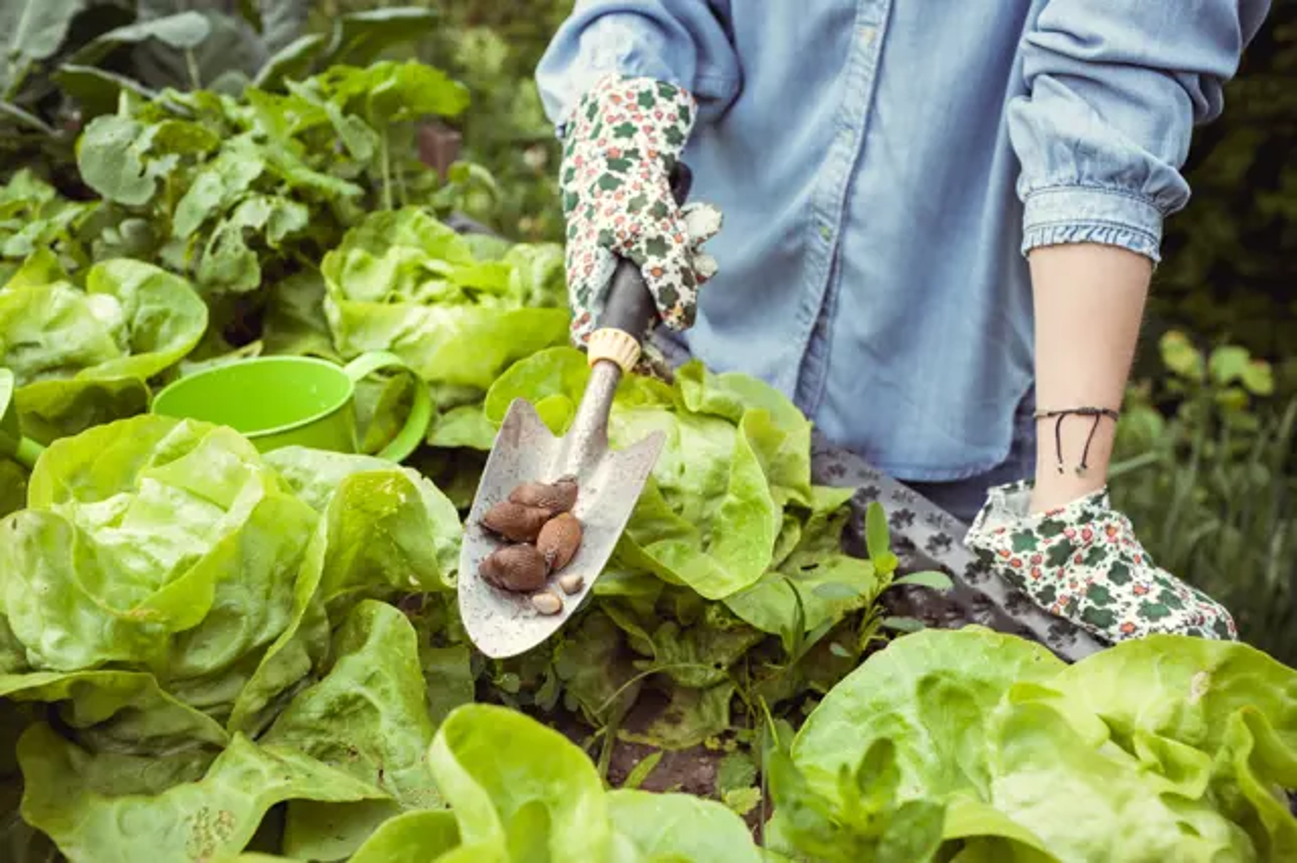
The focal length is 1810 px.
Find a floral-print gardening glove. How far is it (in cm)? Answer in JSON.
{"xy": [1091, 568], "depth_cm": 103.1}
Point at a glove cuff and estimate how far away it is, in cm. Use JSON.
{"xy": [633, 116], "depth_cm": 117.2}
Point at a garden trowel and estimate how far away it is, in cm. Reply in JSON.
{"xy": [560, 460], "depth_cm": 107.3}
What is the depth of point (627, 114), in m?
1.173
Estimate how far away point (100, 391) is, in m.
1.141
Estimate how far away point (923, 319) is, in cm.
131.1
